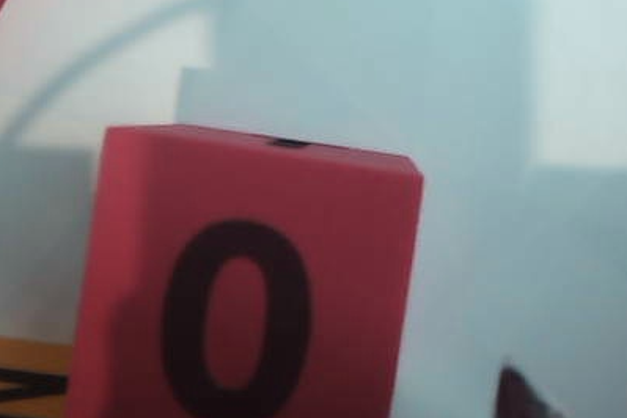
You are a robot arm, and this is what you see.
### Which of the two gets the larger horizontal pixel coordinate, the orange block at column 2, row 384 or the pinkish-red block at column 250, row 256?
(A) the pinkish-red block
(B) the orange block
(A)

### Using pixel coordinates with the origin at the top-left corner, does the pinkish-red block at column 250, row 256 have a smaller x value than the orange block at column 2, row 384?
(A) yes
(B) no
(B)

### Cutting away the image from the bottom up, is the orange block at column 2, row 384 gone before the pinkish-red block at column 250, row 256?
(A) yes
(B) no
(A)

